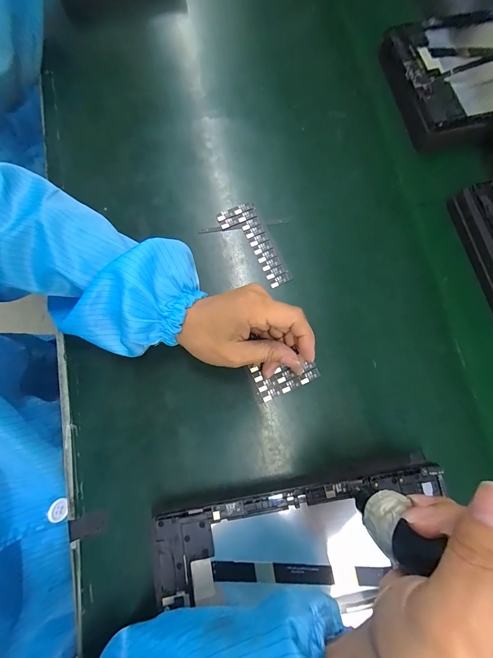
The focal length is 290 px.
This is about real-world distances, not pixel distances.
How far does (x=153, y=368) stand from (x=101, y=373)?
5.1 cm

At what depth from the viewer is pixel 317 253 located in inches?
12.17

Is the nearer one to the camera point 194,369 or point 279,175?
point 194,369

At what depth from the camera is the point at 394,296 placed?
11.67 inches

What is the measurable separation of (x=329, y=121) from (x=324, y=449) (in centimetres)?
36.2

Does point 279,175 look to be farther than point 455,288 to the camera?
Yes

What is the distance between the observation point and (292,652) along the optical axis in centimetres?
13.9

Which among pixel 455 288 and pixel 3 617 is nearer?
pixel 3 617

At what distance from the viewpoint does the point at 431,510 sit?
14.5 cm

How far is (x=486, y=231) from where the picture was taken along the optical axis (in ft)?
1.01

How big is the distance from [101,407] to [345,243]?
0.977 feet

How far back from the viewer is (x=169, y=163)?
1.107ft

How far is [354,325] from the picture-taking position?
294mm

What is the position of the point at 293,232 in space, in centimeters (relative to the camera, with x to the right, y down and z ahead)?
(5.1, -10.5, 31.7)

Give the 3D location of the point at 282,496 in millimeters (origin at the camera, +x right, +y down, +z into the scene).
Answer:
(30, 140, 243)

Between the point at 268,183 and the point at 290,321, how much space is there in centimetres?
19.4

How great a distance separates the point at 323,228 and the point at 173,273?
0.17 meters

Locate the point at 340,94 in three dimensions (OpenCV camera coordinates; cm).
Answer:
(11.1, -27.7, 34.5)

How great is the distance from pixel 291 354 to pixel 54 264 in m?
0.21

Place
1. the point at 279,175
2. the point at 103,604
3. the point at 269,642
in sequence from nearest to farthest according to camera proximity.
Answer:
the point at 269,642 → the point at 103,604 → the point at 279,175

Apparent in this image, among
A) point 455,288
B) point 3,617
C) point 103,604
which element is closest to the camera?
point 3,617

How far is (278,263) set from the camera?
0.31 metres

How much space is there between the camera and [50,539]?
0.878 ft
